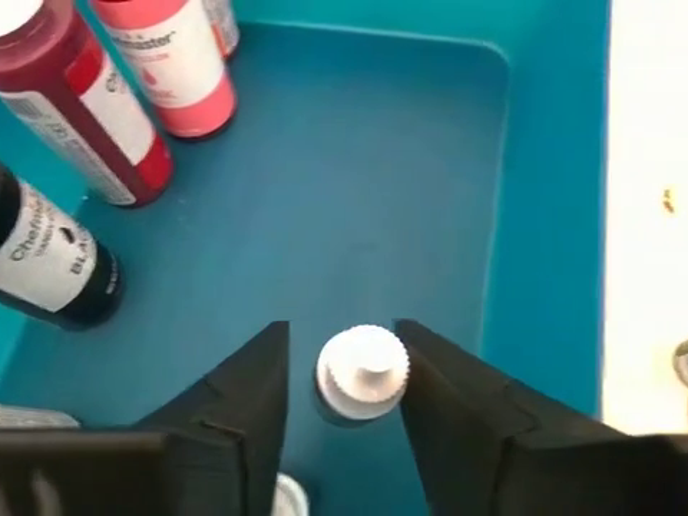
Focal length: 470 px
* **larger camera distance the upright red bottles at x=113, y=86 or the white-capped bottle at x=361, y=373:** upright red bottles
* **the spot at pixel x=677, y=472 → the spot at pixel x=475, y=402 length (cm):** 3.3
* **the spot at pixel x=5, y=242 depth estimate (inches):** 4.5
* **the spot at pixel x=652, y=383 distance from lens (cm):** 15.6
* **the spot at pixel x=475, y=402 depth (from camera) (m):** 0.069
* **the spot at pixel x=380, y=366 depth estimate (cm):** 7.8
